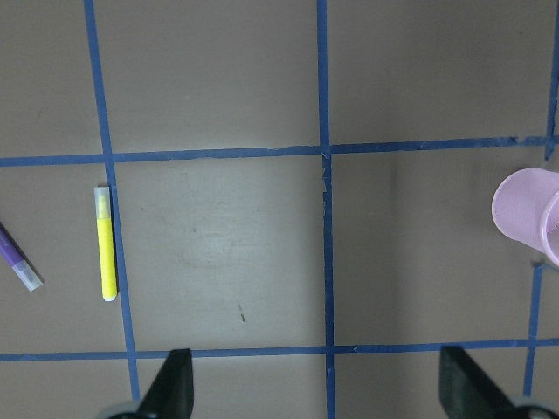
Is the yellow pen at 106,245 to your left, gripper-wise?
yes
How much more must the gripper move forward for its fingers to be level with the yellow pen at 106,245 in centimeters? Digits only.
29.7
